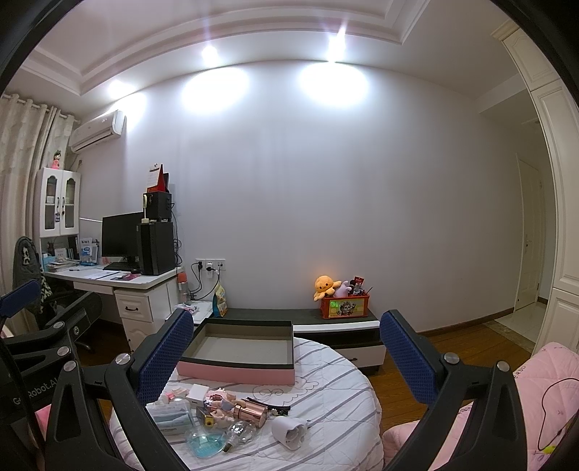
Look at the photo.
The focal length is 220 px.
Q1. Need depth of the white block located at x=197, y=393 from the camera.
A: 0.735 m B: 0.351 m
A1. B

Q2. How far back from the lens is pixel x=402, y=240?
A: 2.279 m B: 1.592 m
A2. B

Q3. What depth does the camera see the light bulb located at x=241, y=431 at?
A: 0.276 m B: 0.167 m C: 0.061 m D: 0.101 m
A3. A

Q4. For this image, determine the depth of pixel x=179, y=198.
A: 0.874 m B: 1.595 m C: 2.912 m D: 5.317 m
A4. B

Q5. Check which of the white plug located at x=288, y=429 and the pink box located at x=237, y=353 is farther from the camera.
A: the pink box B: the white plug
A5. A

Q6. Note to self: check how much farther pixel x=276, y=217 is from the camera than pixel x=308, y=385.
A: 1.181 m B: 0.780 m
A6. A

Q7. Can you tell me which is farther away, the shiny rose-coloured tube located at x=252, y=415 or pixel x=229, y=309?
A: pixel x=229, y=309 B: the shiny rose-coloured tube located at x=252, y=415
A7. A

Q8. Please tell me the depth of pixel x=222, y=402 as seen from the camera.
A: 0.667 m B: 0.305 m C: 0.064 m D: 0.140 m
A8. B

